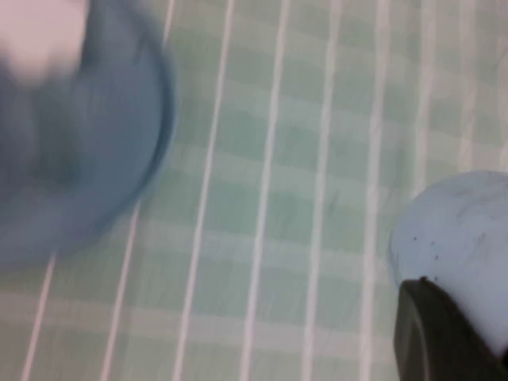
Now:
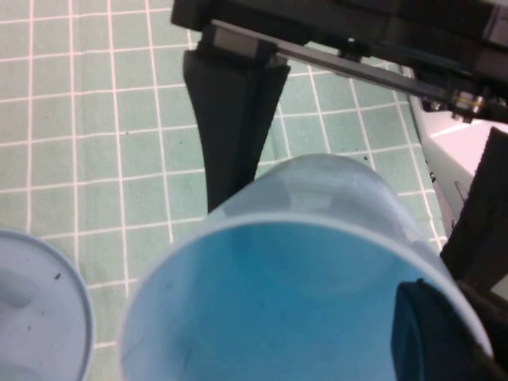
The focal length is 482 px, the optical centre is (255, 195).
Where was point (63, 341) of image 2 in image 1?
[131, 145]
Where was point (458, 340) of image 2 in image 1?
on the gripper
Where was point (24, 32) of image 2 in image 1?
out of view
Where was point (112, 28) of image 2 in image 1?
out of view
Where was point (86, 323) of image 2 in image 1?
[161, 134]
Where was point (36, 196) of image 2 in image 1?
out of view
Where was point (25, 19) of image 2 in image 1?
out of view
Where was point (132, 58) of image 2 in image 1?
out of view
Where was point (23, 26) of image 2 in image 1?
out of view
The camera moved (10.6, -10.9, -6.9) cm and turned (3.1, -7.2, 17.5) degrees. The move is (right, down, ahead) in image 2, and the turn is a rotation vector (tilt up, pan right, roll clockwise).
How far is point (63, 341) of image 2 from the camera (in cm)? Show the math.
Match in image 1: (131, 145)
Lens distortion: small
With the camera's turn undone = (131, 145) rotated by (-3.1, 7.2, -17.5) degrees = (188, 201)
Parallax in y = 201 − 341 = -140 px
Pixels from centre = 201 − 195 = 6 px
Depth = (focal length × move down − pixels from centre × move ahead) / parallax = (482 × (-10.9) − 6 × (-6.9)) / (-140) = (-5253.8 − (-41.4)) / (-140) = -5212.4 / (-140) = 37.2 cm
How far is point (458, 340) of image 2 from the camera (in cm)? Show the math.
Match in image 1: it moves with the camera, so can't triangulate
Depth by eye ≈ 8.5 cm
